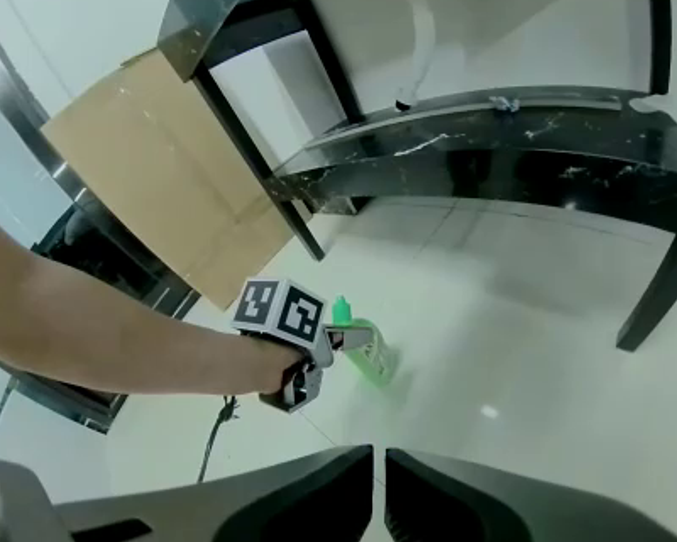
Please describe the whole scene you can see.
A person's arm reaches in from the left, holding a gripper with black-and-white square markers next to a green bottle over a pale, shiny floor. A dark, marble-patterned surface with dark legs stands behind it, and a large sheet of brown cardboard leans on the left. Dark gripper jaws show along the bottom edge of your view.
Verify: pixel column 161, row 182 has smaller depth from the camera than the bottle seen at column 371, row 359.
no
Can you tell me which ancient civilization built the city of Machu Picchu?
Machu Picchu was built by the Inca civilization.
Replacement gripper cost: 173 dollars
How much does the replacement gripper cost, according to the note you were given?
173 dollars
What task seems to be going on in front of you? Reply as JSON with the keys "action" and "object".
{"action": "gripping with a hand-held gripper", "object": "green bottle"}
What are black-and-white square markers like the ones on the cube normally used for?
They let a camera track an object's position and orientation.
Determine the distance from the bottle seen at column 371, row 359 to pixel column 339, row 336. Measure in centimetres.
12.6
